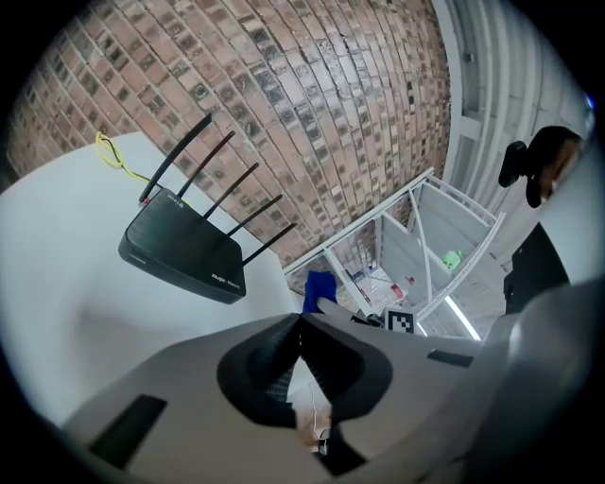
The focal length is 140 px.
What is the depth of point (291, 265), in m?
0.901
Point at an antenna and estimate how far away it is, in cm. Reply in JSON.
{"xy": [196, 129], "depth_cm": 16.8}
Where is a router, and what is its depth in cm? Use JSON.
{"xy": [173, 242], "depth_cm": 19.9}
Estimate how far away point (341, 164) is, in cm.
61.2
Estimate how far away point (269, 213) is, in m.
0.647
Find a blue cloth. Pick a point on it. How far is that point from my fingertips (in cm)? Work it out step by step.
Where the fingertips would meet: at (311, 306), depth: about 11.0 cm
Blue cloth: at (319, 285), depth: about 28.4 cm
Ahead = object depth - fingertip depth = 28.4 - 11.0 = 17.4 cm
Right of the fingertips: about 3.0 cm
Down from the fingertips: about 3.8 cm
Straight-line distance = sqrt(ahead^2 + right^2 + down^2) = sqrt(17.4^2 + 3.0^2 + 3.8^2) = 18.1 cm
